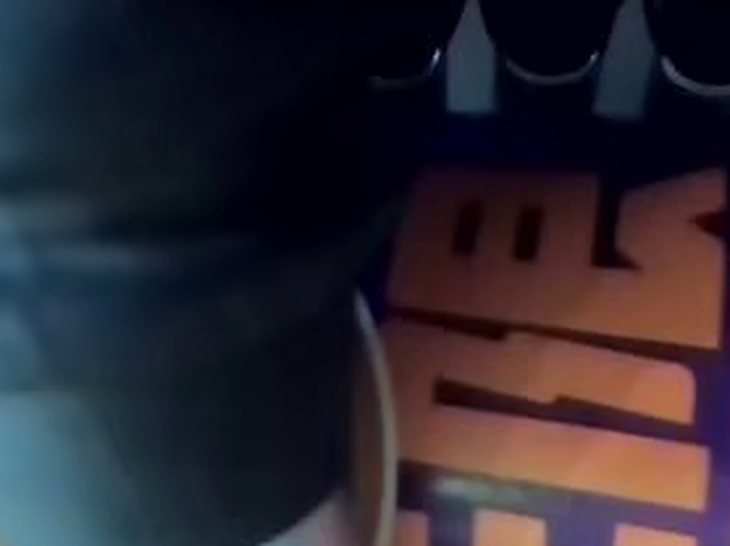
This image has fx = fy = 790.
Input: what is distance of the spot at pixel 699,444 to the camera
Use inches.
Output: It's about 2.8 inches away.
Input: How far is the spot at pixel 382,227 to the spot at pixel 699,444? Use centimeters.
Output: Around 3.6 centimeters, point to point.
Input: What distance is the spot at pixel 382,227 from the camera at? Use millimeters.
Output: Around 65 millimeters.
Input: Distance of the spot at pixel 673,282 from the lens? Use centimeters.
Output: Somewhere near 7.7 centimeters.
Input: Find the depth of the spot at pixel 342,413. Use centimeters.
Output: The spot at pixel 342,413 sits about 6.4 centimeters away.
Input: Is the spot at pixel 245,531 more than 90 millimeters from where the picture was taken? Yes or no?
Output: No.
